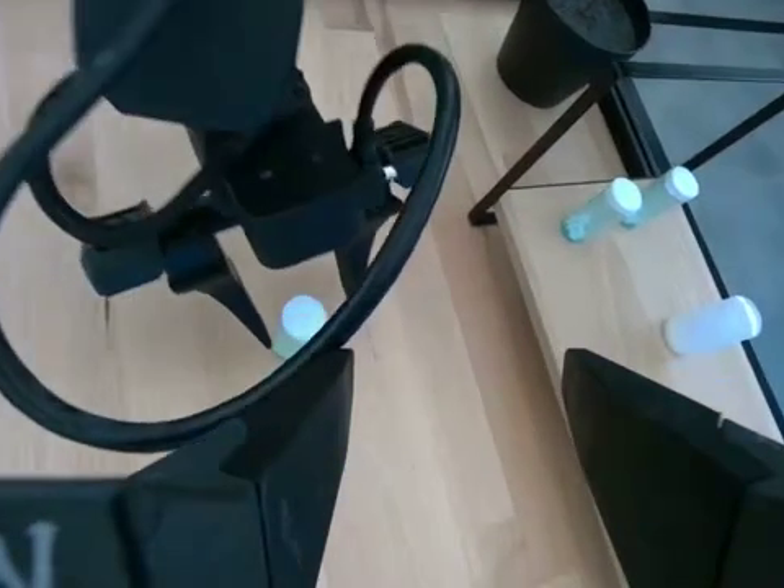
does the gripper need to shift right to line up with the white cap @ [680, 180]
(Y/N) Y
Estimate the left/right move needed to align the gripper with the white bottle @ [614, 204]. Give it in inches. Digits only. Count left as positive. -5.5
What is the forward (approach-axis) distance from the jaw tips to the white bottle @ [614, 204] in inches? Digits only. 10.9
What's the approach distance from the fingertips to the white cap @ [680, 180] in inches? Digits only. 12.3
